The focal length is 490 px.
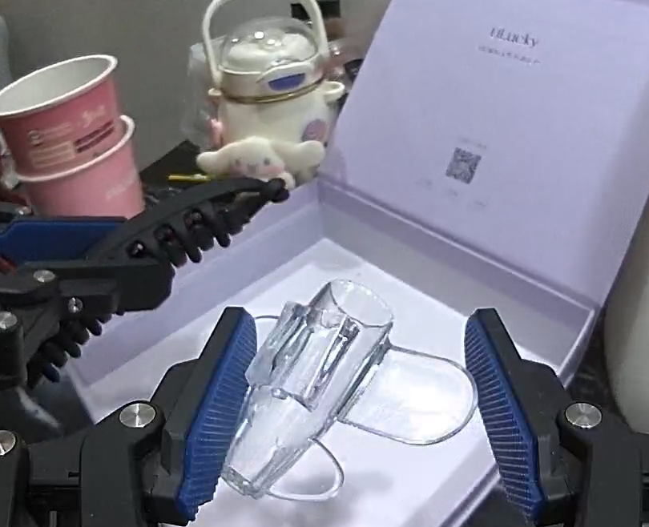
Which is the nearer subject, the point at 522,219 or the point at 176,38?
the point at 522,219

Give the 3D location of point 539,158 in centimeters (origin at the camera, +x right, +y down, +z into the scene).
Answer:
(12.3, -5.8, 25.9)

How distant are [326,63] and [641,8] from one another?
9.05 inches

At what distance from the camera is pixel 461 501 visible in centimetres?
17.6

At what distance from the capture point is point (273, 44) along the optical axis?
1.063ft

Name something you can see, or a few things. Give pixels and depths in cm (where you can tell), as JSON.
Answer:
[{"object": "open lilac gift box", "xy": [548, 347], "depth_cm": 27.3}, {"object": "clear plastic hair clip", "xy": [316, 379]}]

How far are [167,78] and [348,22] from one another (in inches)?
14.35

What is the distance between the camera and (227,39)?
0.345m

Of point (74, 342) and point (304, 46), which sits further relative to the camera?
point (304, 46)

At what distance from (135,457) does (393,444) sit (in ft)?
0.673

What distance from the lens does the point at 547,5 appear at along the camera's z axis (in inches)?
10.13

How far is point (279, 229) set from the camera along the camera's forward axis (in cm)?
35.9

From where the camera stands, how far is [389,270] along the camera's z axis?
0.352 m

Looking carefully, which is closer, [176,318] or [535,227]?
[535,227]

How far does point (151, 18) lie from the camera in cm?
68.9

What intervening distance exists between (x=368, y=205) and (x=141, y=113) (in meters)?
0.669

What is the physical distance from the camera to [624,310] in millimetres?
253

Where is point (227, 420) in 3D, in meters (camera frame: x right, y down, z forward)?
(-0.020, 0.033, 0.098)
